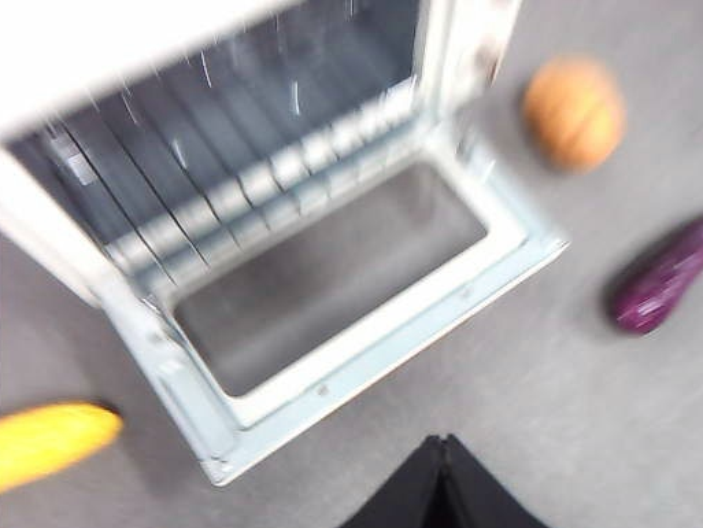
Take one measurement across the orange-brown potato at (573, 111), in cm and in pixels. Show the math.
Real span: about 9.3 cm
Opposite edges: (549, 62), (600, 163)
Span in the image = sqrt((600 - 549)^2 + (163 - 62)^2) = 113 px
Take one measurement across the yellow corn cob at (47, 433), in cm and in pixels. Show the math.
Real span: about 4.4 cm
Opposite edges: (37, 407), (62, 470)
Span in the image = sqrt((62 - 37)^2 + (470 - 407)^2) = 68 px
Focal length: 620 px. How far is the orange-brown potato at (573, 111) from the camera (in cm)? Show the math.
Distance from the camera = focal length * real span / span in the image = 620 * 9.3 / 113 = 51.0 cm
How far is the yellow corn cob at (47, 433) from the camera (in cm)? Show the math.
Distance from the camera = focal length * real span / span in the image = 620 * 4.4 / 68 = 40.1 cm
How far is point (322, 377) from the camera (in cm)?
41.1
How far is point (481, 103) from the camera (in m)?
0.548
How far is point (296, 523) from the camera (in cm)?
42.9
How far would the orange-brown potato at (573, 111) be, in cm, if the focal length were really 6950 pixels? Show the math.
Distance from the camera = focal length * real span / span in the image = 6950 * 9.3 / 113 = 572.0 cm
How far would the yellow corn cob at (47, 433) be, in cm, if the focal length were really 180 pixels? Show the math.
Distance from the camera = focal length * real span / span in the image = 180 * 4.4 / 68 = 11.6 cm
